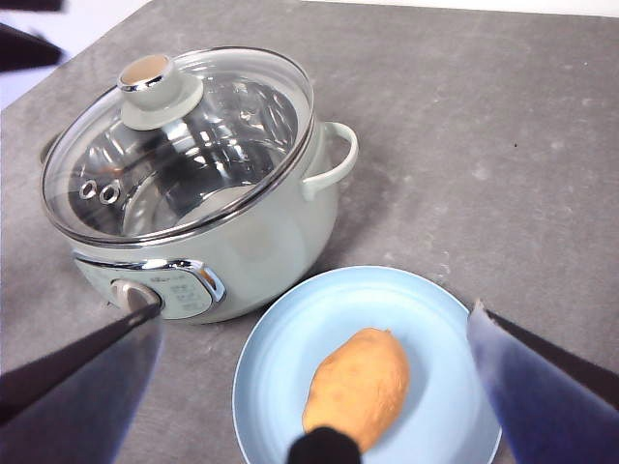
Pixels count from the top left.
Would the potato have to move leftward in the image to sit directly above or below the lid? yes
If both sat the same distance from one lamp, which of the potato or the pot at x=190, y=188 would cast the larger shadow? the pot
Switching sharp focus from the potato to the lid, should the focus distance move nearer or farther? farther
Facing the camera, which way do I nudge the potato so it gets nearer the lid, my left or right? right
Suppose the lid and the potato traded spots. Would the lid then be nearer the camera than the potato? yes
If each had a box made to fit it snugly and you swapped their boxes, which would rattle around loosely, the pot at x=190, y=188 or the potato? the potato
